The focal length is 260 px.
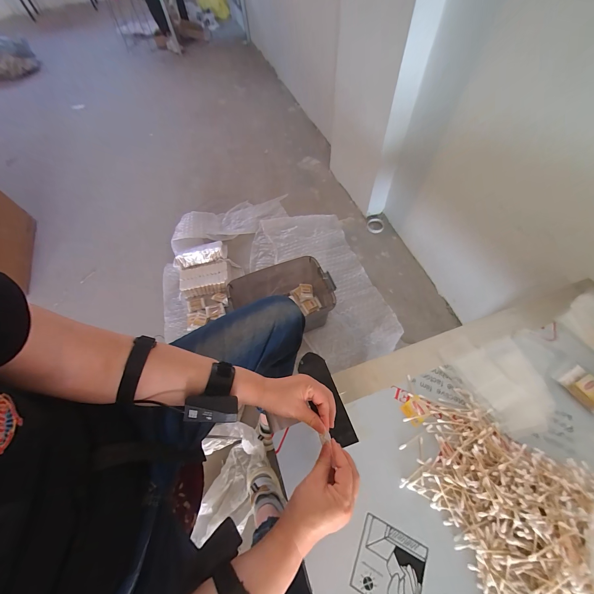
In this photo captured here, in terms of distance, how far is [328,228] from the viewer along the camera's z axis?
1.267 m

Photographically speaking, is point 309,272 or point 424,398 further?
point 309,272

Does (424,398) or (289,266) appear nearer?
(424,398)

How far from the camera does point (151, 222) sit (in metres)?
1.560

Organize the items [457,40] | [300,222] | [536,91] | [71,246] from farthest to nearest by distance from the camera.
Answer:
[71,246] → [300,222] → [457,40] → [536,91]

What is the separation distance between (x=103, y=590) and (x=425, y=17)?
129.5 centimetres

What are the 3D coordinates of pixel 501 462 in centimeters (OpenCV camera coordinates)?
(31.8, 25.7, 39.7)

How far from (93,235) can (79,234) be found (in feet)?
0.256

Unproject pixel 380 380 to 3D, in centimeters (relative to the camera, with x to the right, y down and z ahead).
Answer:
(16.3, 16.4, 50.2)

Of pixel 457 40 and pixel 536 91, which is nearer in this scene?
pixel 536 91

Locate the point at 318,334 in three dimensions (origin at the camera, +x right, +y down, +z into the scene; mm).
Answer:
(85, 150, 1021)

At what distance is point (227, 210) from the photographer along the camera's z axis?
4.724 ft

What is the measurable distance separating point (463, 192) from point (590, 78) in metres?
0.402

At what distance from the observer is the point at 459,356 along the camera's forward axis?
510 millimetres

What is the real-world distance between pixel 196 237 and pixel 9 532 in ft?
3.849

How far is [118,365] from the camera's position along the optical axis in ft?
1.075

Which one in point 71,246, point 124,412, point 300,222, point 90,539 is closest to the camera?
point 90,539

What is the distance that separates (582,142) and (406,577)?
4.013 feet

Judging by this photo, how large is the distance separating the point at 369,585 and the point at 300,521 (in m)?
0.175

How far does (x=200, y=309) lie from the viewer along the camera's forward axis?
3.562 ft

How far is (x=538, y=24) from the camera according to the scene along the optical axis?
2.001 feet

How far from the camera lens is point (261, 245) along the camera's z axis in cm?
125.6

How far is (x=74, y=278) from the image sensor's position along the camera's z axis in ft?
3.966
